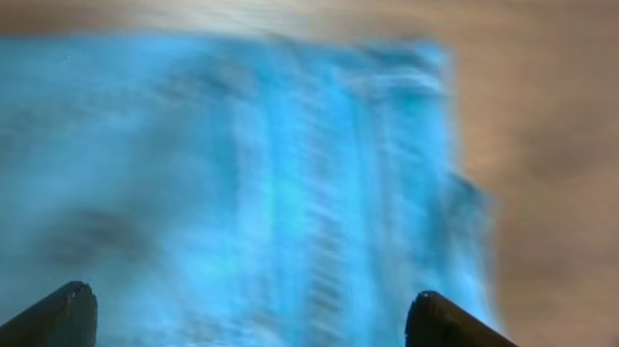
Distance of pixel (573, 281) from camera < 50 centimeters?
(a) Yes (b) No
(a) Yes
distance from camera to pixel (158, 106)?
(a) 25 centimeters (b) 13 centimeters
(a) 25 centimeters
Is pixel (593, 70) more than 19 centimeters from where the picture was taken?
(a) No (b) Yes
(b) Yes
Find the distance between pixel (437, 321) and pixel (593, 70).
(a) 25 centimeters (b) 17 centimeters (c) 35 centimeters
(c) 35 centimeters
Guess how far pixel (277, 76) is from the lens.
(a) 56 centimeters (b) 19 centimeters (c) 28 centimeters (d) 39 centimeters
(c) 28 centimeters
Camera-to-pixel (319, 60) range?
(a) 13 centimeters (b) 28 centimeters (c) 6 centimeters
(b) 28 centimeters
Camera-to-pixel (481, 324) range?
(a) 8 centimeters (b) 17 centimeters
(a) 8 centimeters
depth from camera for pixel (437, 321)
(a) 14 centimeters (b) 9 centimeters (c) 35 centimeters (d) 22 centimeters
(b) 9 centimeters
